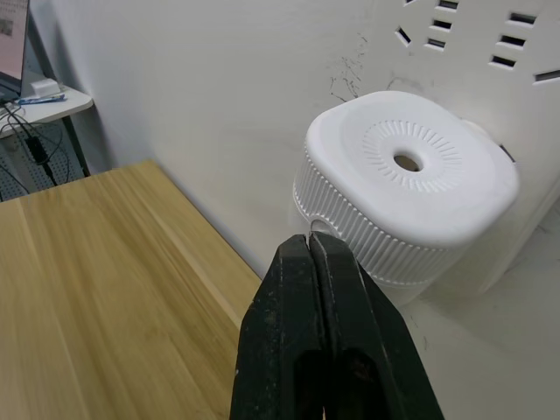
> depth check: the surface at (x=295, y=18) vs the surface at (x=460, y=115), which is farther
surface at (x=295, y=18)
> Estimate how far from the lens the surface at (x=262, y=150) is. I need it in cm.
31.3
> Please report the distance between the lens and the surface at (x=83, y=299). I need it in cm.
36.8
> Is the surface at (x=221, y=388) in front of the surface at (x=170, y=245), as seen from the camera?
Yes.
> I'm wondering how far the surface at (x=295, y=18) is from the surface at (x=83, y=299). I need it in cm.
34.8
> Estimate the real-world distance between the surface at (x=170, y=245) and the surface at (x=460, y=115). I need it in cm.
38.1
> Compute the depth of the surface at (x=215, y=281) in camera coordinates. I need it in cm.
39.8
